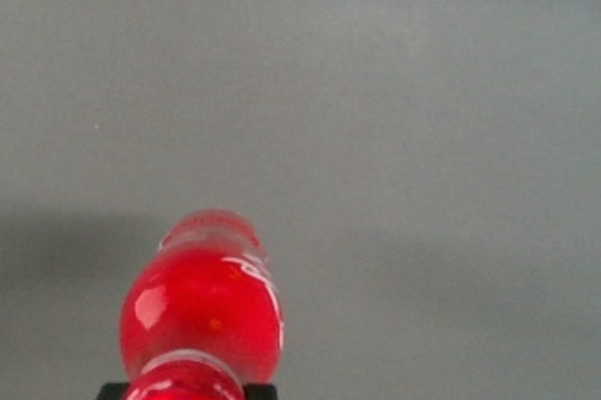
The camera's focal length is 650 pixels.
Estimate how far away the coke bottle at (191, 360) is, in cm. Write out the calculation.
Actual size ≈ 4.4 cm
Endpoints: (122, 357), (276, 364)
Size in the image = √((276 − 122)² + (364 − 357)²) = 154 px
Distance from the camera = focal length × actual size / size in the image = 650 × 4.4 / 154 = 18.6 cm
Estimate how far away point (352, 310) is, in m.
0.545
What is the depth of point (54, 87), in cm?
49.2
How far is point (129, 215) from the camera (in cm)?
51.7
